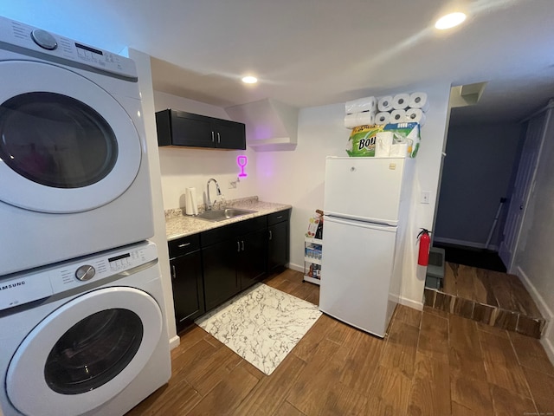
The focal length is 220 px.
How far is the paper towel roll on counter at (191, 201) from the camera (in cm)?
244.1
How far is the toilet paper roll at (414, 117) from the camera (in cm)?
192.2
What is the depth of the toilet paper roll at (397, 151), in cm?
178.8
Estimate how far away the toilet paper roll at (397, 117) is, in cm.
199.7
